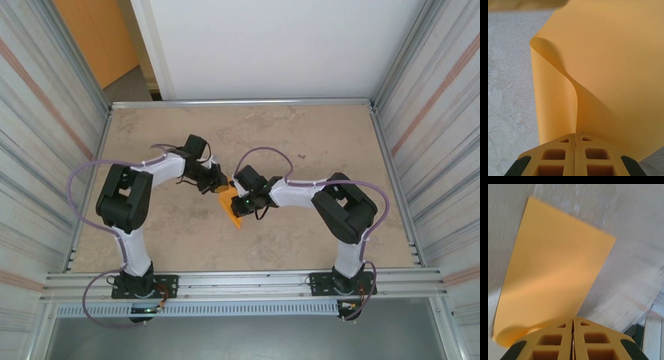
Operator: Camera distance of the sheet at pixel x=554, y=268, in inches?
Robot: 4.5 inches
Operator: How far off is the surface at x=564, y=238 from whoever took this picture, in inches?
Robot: 4.2 inches
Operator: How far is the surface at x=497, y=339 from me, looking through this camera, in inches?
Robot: 4.3 inches
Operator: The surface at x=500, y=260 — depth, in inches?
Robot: 3.2 inches
